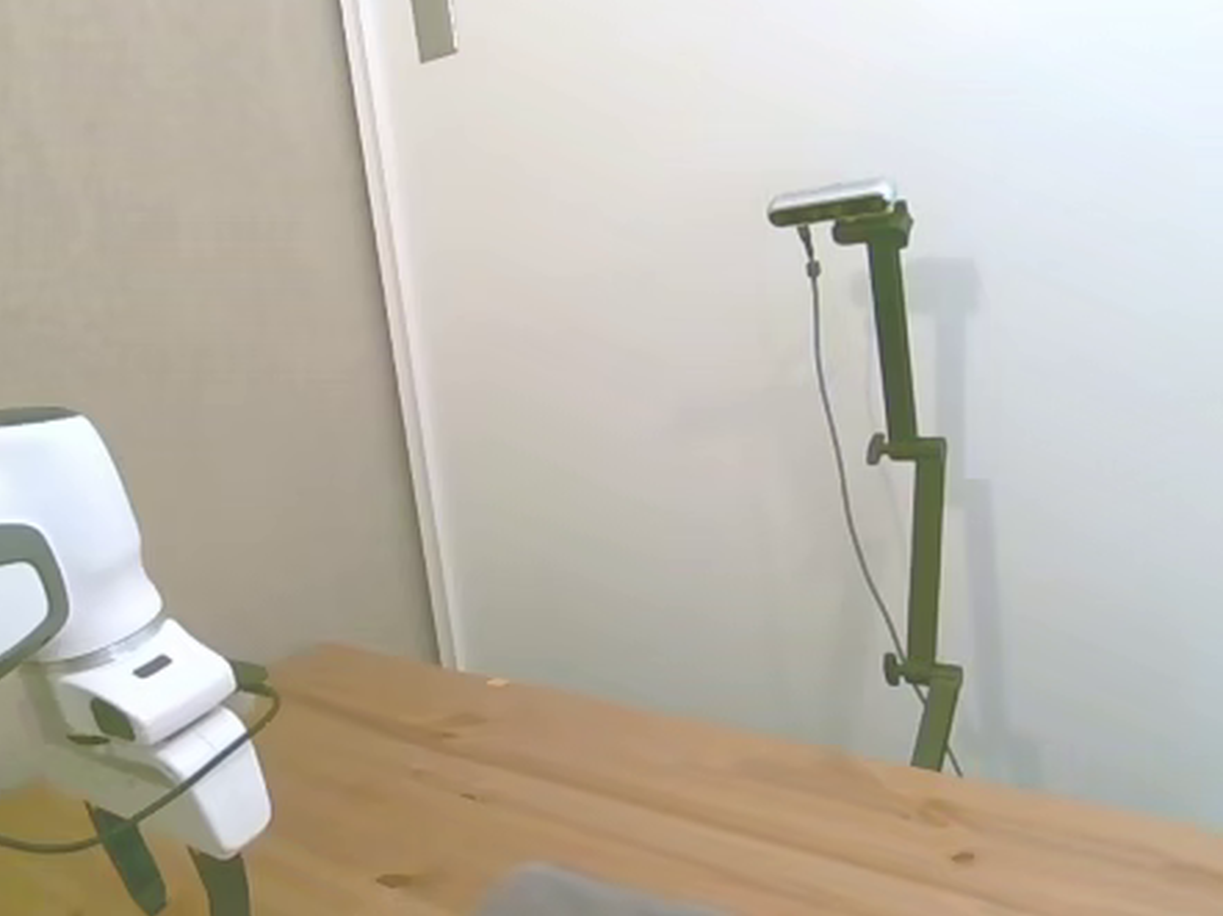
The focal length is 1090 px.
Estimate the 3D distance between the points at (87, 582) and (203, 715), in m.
0.095
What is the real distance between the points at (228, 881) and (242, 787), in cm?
8.7
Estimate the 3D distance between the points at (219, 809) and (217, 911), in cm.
9.8
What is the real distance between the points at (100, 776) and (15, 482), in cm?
20.3
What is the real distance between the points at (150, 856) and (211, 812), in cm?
16.7
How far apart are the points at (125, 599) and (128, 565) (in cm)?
1.9
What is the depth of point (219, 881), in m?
0.647
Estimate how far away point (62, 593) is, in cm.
56.0
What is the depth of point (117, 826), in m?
0.702
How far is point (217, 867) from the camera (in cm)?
64.2
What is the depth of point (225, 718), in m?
0.606
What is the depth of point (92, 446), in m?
0.590
